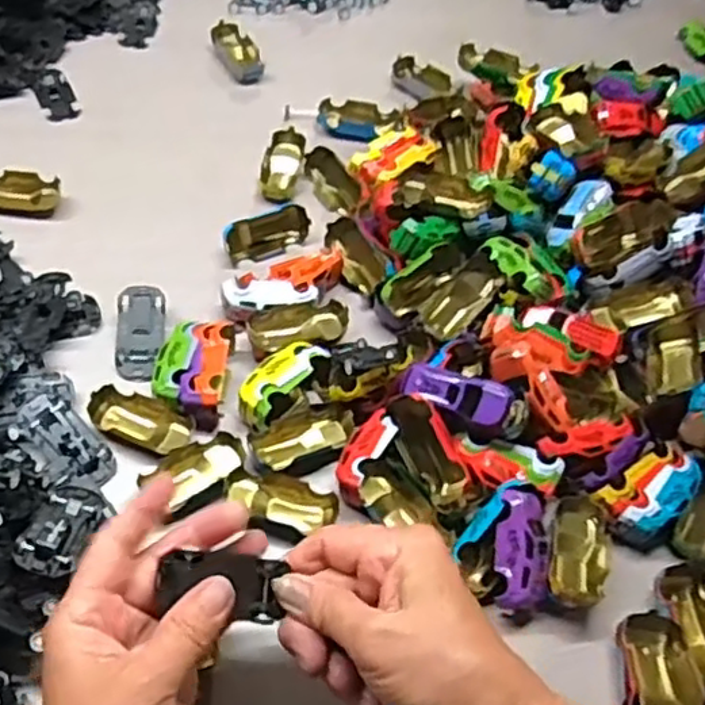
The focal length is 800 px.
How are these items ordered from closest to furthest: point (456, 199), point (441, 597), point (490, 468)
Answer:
point (441, 597)
point (490, 468)
point (456, 199)

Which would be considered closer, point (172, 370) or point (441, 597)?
point (441, 597)

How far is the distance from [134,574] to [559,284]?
1.168 ft

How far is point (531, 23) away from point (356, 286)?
15.37 inches

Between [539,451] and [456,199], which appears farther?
[456,199]

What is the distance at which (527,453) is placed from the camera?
0.47m

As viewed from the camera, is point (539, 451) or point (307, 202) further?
point (307, 202)

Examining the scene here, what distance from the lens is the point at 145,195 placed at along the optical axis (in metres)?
0.60

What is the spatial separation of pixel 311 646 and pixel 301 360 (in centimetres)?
19.5

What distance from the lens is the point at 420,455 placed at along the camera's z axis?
476 mm

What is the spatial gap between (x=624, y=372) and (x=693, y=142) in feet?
0.69

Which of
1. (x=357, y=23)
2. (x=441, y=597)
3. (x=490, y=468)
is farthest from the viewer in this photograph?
(x=357, y=23)

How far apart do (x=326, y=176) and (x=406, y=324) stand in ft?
0.51

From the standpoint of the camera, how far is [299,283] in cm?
53.2

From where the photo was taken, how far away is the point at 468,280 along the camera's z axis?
0.57m

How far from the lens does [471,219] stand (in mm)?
581

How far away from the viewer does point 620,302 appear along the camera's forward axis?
0.58 metres

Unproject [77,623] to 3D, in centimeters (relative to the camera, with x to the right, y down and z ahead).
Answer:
(-11.1, 11.0, 30.2)

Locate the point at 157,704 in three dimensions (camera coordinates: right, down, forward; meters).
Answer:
(-0.071, 0.131, 0.278)

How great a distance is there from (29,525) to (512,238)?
37.7 cm

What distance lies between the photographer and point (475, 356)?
52.5 cm

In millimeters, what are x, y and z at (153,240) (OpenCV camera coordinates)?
(-143, -80, 571)

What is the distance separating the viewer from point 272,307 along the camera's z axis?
52.5 centimetres
